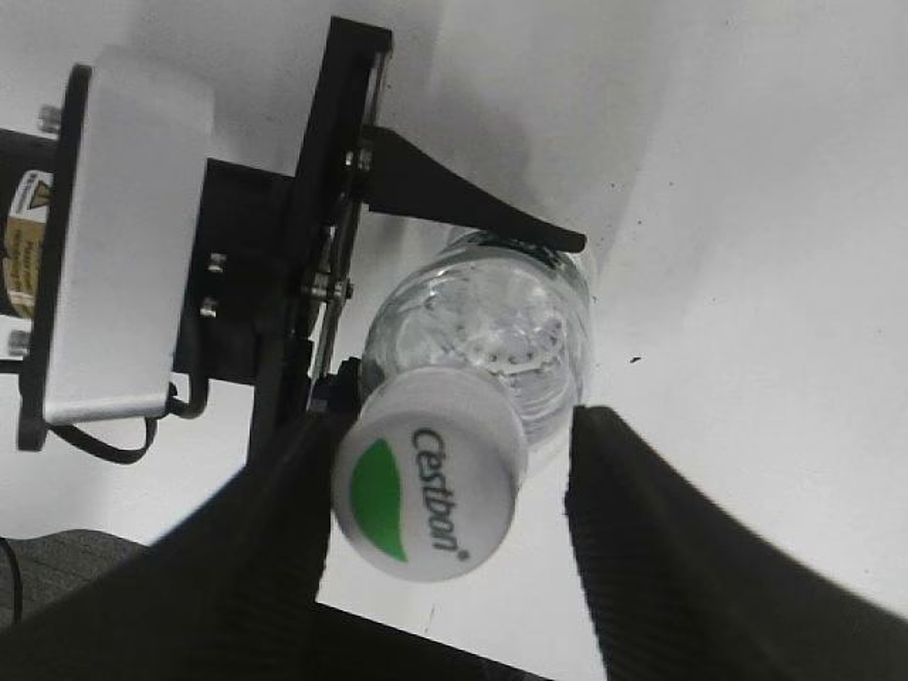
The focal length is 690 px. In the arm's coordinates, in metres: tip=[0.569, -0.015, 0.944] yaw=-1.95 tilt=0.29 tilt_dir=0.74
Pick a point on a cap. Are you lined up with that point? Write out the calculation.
Cap: at (423, 490)
Spot straight below the gripper: (451, 460)
Gap right in the picture ≈ 0.000 m
Gap up in the picture ≈ 0.004 m
Picture right, in the arm's axes = (cos(yaw), sin(yaw)) = (cos(-1.95), sin(-1.95)) = (-0.370, -0.929)
Picture up, in the arm's axes = (-sin(yaw), cos(yaw)) = (0.929, -0.370)
Move = gap right × picture right + gap up × picture up = 0.000 × (-0.370, -0.929) + 0.004 × (0.929, -0.370) = (0.004, -0.001) m
New position = tip + move = (0.569, -0.015) + (0.004, -0.001) = (0.573, -0.016) m
Distance to move = √(0.004² + (-0.001)²) = 0.004 m
Lined up (within 0.02 m)? 0.004 < 0.02, so yes
